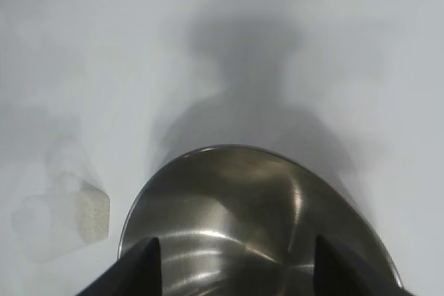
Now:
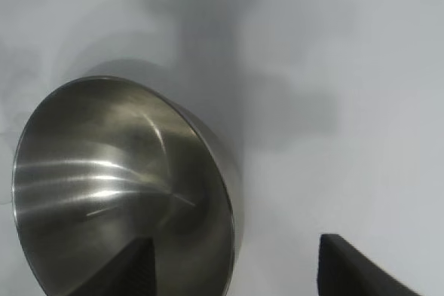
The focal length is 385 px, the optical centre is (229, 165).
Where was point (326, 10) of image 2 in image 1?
[335, 61]
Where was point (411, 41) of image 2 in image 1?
[423, 85]
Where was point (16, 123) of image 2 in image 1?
[51, 183]
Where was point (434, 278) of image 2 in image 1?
out of view
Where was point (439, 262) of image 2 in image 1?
out of view
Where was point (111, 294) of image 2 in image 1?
on the gripper
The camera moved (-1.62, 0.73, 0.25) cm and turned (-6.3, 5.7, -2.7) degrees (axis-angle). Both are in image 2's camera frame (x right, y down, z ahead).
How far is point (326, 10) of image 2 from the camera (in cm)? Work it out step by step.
Same point in image 1: (335, 61)
Lens distortion: small
Corrected for the turn = (335, 61) rotated by (6.3, -5.7, 2.7) degrees = (304, 21)
Parallax in x = 304 - 326 = -22 px
Pixels from centre = 304 - 229 = 75 px
Depth = (focal length · move right - pixels from centre · move ahead) / parallax = (385 · (-1.62) - 75 · 0.25) / (-22) = (-623.7 - 18.75) / (-22) = -642.45 / (-22) = 29.2 cm
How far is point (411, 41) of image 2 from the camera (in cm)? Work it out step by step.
Same point in image 1: (423, 85)
Lens distortion: small
Corrected for the turn = (423, 85) rotated by (6.3, -5.7, 2.7) degrees = (386, 53)
Parallax in x = 386 - 411 = -25 px
Pixels from centre = 386 - 229 = 157 px
Depth = (focal length · move right - pixels from centre · move ahead) / parallax = (385 · (-1.62) - 157 · 0.25) / (-25) = (-623.7 - 39.25) / (-25) = -662.95 / (-25) = 26.5 cm
